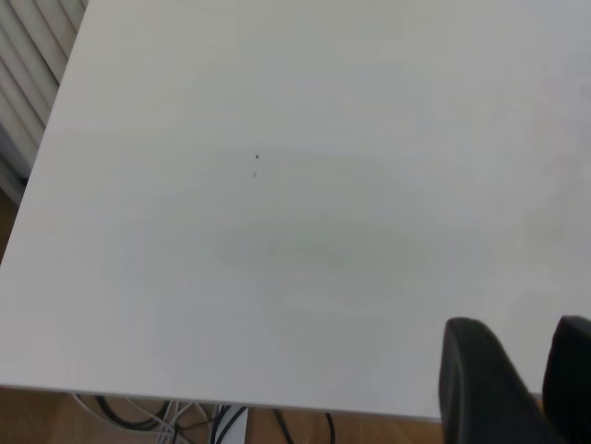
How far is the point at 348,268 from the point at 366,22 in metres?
0.298

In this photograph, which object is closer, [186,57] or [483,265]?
[483,265]

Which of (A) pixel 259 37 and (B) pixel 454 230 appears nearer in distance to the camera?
(B) pixel 454 230

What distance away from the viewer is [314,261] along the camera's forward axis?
1.701 feet

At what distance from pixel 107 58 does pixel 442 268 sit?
0.427m

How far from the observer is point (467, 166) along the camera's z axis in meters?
0.555

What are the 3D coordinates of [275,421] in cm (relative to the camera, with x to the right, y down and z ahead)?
(-6.3, 46.1, 136.0)

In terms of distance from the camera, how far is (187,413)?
137.8cm

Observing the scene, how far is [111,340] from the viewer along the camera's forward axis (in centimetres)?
49.4

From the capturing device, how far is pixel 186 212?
546mm

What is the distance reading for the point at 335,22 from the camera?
64.2 cm

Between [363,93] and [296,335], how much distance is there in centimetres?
26.8

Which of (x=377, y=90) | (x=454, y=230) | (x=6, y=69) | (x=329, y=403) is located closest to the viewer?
(x=329, y=403)

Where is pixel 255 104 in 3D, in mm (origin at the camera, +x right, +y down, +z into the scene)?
(-49, -131, 598)

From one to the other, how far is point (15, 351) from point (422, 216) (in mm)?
382

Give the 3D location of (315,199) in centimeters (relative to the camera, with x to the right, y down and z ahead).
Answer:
(1.3, -2.8, 54.6)

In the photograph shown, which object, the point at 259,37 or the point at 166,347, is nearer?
the point at 166,347

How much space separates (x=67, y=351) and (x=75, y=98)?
275 mm

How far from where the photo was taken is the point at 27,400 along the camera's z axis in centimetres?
145.1

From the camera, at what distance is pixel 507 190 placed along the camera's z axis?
54.2 cm

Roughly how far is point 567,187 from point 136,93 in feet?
1.466

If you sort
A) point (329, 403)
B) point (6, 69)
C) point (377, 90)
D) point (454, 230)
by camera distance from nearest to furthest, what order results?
point (329, 403) → point (454, 230) → point (377, 90) → point (6, 69)

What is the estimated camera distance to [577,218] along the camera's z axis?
527mm
